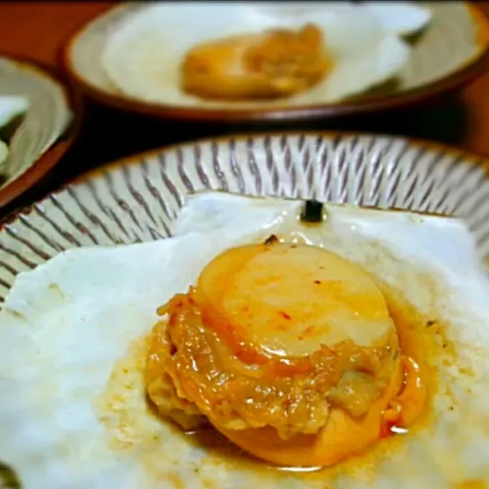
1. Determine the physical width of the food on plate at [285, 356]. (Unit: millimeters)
65
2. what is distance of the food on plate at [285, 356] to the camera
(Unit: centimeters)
27
